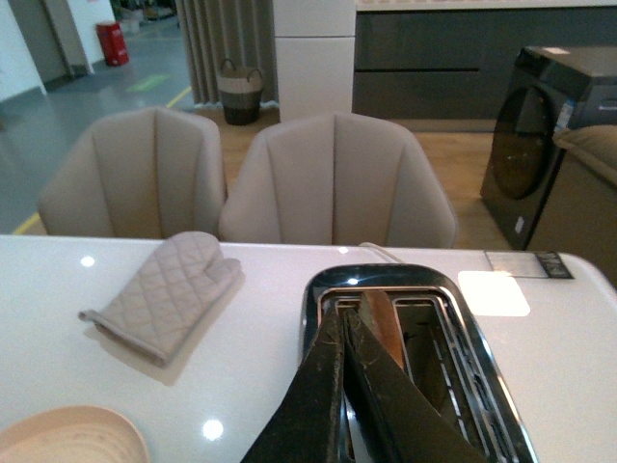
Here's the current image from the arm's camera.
[request] What's the straight distance from point [360, 218] over to point [102, 139], in m? Digits only.
[reply] 0.645
[request] how far behind point [404, 258], depth-wise, is point [360, 218], in m? Digits only.
[reply] 0.169
[request] Compute the depth of point [332, 164] in camera coordinates. I need it in m. Digits only.
[reply] 0.867
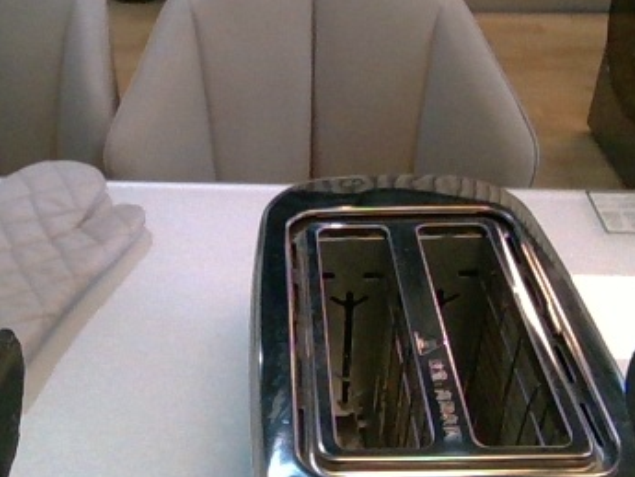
[request] What's the straight distance from point [273, 122] over to point [100, 199], in m? Digits only.
[reply] 0.272
[request] how far behind point [111, 450], depth-wise, is point [310, 28], in m? Digits only.
[reply] 0.391
[request] Compute the depth of point [273, 122] in camera coordinates. I need it in m. Digits only.
[reply] 0.906
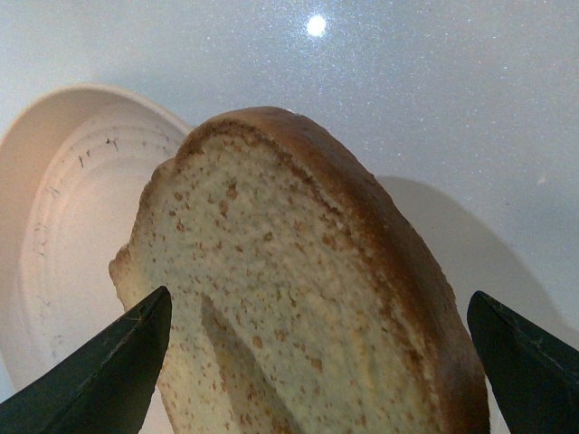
[request] What's the straight distance from point [91, 287] over to point [114, 183], in m? Digits only.
[reply] 0.067
[request] how far behind point [453, 72], depth-wise, is point [247, 89], in m? Digits only.
[reply] 0.036
[request] Compute the depth of point [377, 249] in camera coordinates. I need it in m. Digits only.
[reply] 0.062
